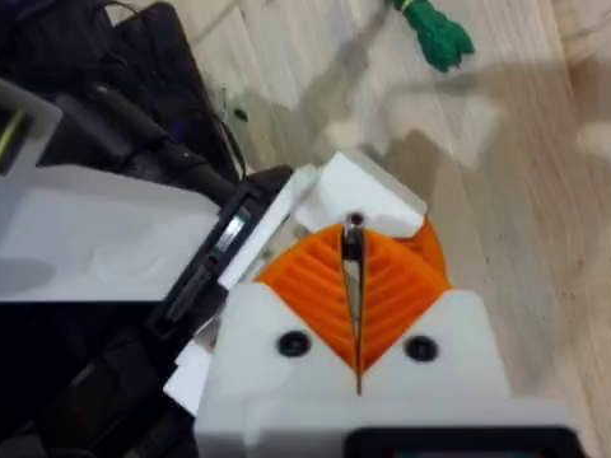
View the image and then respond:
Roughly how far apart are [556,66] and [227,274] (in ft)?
0.889

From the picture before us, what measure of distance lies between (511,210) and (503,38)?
12.9 cm

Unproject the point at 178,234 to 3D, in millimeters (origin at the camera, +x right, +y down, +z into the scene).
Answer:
(-56, 2, 213)

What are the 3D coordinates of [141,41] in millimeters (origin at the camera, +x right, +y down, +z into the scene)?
(-146, -169, 429)

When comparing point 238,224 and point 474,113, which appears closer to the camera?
point 238,224

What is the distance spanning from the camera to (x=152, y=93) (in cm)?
43.4

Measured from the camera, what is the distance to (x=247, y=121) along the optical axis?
42.2 cm

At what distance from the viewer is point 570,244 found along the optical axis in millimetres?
344

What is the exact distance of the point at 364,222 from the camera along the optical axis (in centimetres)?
21.5

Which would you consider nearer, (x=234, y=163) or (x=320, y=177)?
(x=320, y=177)

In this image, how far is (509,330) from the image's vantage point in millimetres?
381

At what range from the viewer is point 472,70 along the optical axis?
13.32 inches

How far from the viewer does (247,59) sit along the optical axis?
406mm

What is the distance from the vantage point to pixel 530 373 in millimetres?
384

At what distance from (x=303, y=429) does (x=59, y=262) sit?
0.125 metres

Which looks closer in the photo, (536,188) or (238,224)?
(238,224)

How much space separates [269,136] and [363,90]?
9.5 cm
